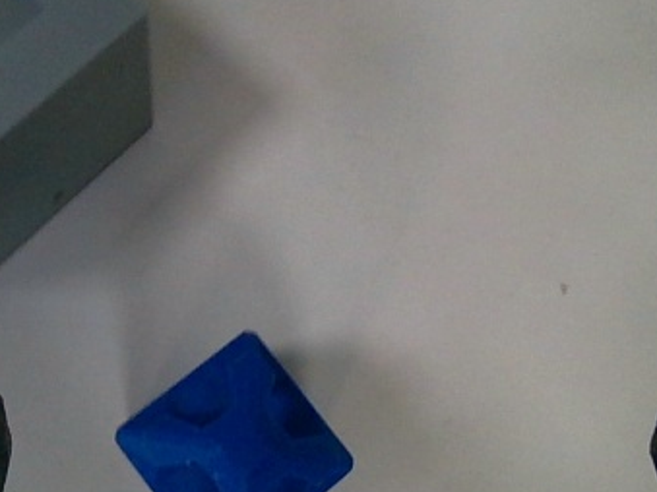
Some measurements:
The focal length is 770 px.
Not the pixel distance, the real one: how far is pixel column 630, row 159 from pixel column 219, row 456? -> about 0.223 meters
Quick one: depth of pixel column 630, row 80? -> about 0.336 meters
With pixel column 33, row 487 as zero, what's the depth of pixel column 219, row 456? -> about -0.065 meters
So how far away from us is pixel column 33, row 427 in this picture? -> about 0.250 meters
